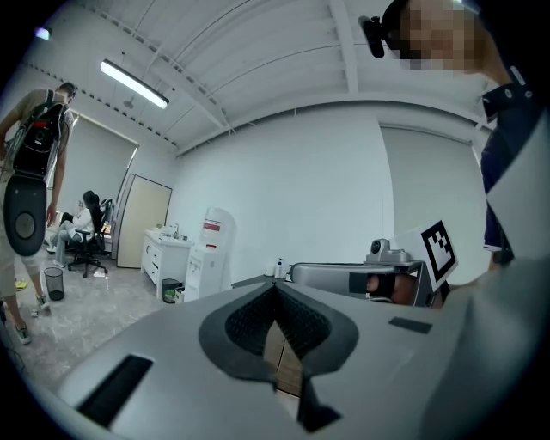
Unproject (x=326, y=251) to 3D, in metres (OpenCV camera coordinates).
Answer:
(0.450, 0.285, 1.031)

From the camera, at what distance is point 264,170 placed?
4.992ft

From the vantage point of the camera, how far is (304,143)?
1.371m

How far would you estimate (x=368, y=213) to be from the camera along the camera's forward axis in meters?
0.948

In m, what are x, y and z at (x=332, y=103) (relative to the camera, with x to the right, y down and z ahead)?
(0.798, -1.561, 1.342)

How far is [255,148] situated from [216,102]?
1.107m

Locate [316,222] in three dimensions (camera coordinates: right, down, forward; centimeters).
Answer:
(38.4, 4.0, 112.5)

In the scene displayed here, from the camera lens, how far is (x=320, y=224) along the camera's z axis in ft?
3.630

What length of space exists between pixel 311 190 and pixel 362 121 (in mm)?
1063

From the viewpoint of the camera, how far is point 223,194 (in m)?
1.741

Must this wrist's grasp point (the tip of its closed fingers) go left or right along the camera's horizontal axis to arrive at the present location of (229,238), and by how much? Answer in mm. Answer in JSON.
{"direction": "left", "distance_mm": 525}

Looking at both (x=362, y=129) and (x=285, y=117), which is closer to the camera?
(x=362, y=129)

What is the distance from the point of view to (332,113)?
51.27 inches

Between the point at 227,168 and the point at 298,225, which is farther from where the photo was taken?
the point at 227,168

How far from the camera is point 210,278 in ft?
4.113

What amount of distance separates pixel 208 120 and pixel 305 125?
1.863m

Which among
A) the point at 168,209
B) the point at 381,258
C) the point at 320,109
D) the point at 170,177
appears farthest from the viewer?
the point at 170,177

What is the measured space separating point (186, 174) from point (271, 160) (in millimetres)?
2187

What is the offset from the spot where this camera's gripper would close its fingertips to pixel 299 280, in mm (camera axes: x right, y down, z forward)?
(19, 12, 16)

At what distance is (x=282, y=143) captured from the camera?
1.508 m

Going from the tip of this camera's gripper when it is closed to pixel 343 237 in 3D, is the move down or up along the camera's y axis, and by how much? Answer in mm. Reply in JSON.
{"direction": "down", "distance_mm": 113}

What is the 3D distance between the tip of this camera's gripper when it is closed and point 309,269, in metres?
0.034

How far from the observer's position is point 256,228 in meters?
1.381

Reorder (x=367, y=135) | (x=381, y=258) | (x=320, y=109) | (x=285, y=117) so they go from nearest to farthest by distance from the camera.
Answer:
(x=381, y=258) < (x=367, y=135) < (x=320, y=109) < (x=285, y=117)

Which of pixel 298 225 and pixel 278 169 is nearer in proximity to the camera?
pixel 298 225

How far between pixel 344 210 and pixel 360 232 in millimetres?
234

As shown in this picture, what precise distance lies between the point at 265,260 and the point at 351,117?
1.917 meters
